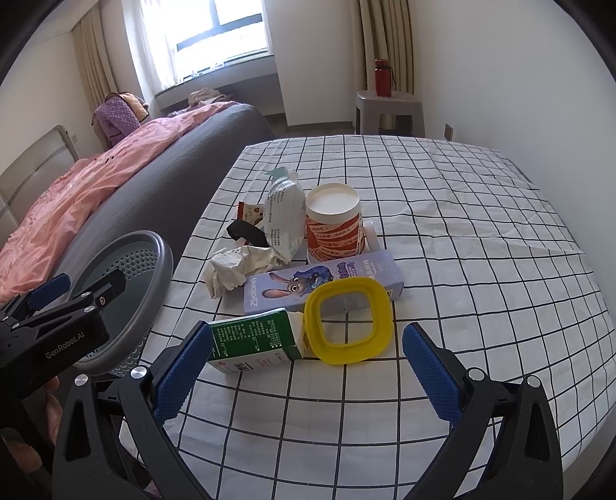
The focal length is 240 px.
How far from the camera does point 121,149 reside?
2.355 feet

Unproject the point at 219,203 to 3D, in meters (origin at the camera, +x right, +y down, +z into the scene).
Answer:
(-0.152, -0.093, 0.376)

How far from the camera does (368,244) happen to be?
9.89 inches

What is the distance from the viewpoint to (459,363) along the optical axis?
7.0 cm

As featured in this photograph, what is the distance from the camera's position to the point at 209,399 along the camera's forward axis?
177mm

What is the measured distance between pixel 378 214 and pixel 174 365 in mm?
301

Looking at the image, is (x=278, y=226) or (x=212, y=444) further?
(x=278, y=226)

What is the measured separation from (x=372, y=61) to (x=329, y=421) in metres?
1.852

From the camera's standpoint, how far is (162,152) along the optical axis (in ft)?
2.008

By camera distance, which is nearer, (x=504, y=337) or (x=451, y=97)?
(x=504, y=337)

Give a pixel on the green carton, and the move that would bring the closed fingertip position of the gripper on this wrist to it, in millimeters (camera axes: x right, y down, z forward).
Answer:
[256,339], offset (-41, 26, 43)

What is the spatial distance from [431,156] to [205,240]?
47.1cm

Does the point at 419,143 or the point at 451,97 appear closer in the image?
the point at 419,143

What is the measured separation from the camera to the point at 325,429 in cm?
15.3

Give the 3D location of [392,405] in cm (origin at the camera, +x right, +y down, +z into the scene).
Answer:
(6.9, 12.2, 15.8)

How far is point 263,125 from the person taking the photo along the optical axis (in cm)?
108.9

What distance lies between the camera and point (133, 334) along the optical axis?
0.689 ft

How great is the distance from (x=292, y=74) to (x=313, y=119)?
45.7 cm

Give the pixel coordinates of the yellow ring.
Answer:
(349, 321)
